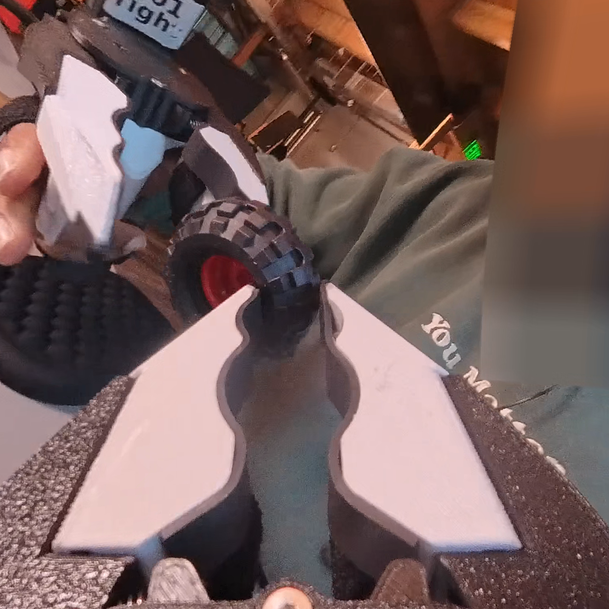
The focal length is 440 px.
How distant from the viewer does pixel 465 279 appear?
1.056 feet

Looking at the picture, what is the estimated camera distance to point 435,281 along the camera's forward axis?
33.1 cm

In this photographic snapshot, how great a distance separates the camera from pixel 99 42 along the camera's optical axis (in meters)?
0.204

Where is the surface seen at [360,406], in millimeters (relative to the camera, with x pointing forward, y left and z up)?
(87, -12, -21)

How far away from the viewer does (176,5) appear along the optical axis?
0.751 ft

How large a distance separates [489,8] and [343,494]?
522.5 centimetres

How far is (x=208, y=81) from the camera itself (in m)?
1.291

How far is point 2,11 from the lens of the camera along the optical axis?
303.6 centimetres

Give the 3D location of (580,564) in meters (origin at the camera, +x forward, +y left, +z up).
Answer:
(0.059, -0.039, -0.037)

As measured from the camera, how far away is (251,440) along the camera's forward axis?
0.998 feet

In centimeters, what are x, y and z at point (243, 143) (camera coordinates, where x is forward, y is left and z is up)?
(23.9, 3.1, 8.2)

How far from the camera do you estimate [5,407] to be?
0.224 meters

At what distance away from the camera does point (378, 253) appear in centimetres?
39.7

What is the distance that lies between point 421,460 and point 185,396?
0.047 m

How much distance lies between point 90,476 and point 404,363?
67 mm
